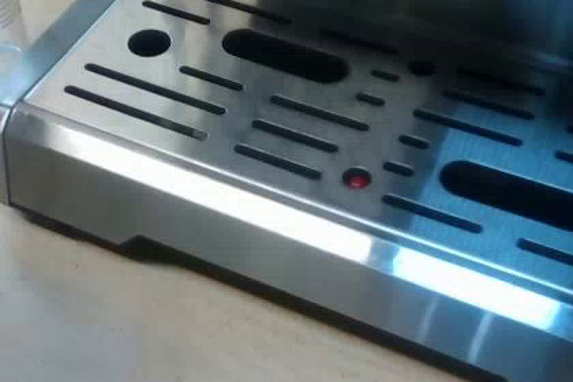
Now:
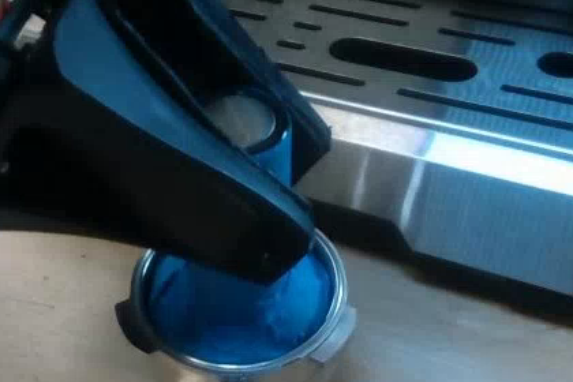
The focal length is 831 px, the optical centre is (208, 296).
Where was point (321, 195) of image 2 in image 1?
[432, 342]
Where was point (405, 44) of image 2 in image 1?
[522, 173]
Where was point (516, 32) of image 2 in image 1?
out of view
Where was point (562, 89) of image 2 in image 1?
out of view
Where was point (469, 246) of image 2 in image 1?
out of view
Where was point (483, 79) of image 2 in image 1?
out of view
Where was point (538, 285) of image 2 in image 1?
out of view
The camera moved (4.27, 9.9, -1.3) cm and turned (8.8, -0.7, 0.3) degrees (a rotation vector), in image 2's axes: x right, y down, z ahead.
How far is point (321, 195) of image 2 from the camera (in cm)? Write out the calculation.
In image 1: (432, 342)
Lens distortion: small
Corrected for the turn = (432, 342) rotated by (-8.8, 0.7, -0.3) degrees = (448, 471)
Parallax in y = 471 - 195 = 276 px
Pixels from centre = 471 - 296 = 175 px
Depth = (focal length · move down - pixels from centre · move ahead) / parallax = (831 · 9.9 - 175 · (-1.3)) / 276 = (8226.9 - (-227.5)) / 276 = 8454.4 / 276 = 30.6 cm
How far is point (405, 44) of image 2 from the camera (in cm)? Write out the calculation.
In image 1: (522, 173)
Lens distortion: small
Corrected for the turn = (522, 173) rotated by (-8.8, 0.7, -0.3) degrees = (530, 300)
Parallax in y = 300 - 44 = 256 px
Pixels from centre = 300 - 296 = 4 px
Depth = (focal length · move down - pixels from centre · move ahead) / parallax = (831 · 9.9 - 4 · (-1.3)) / 256 = (8226.9 - (-5.2)) / 256 = 8232.1 / 256 = 32.2 cm
